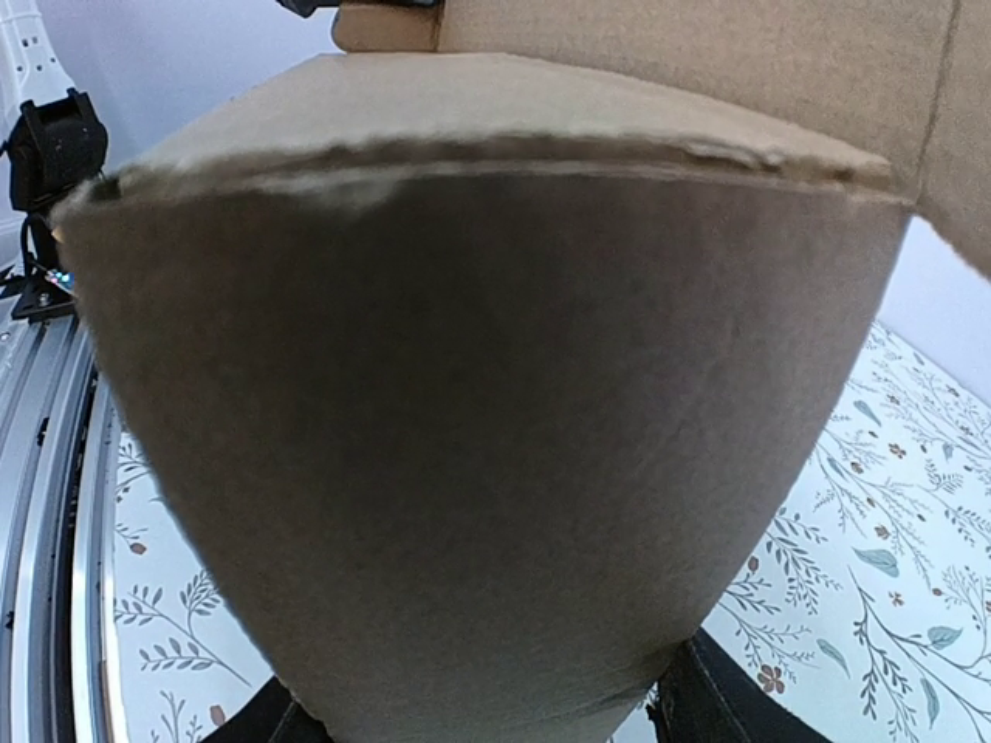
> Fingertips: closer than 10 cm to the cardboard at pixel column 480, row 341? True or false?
true
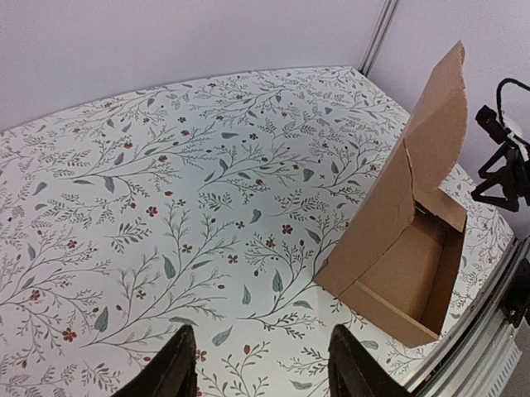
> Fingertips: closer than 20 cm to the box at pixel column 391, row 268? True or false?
false
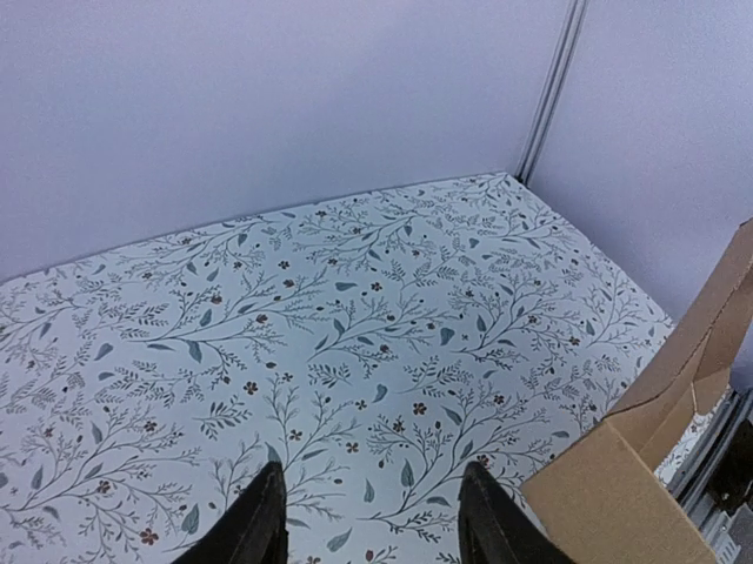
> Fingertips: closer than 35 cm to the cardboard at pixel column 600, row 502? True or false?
true
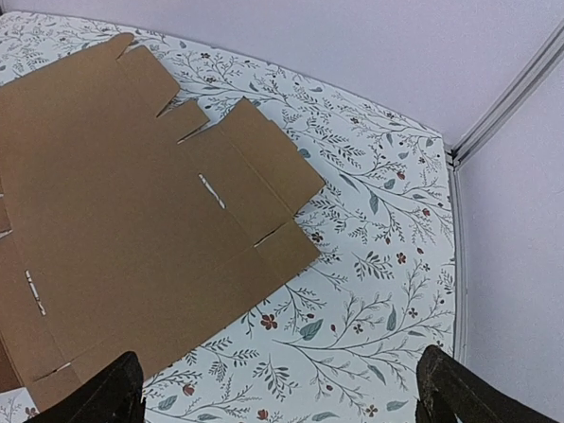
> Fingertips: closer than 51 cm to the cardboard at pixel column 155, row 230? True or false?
true
